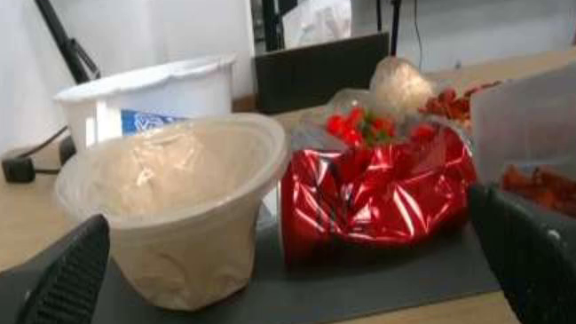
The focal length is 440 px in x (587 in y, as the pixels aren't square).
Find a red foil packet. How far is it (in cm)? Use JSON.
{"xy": [389, 194], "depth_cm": 27.2}
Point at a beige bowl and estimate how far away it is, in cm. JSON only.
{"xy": [178, 190], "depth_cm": 34.4}
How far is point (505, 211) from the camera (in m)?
0.100
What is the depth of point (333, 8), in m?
0.745
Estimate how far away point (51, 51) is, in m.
0.792
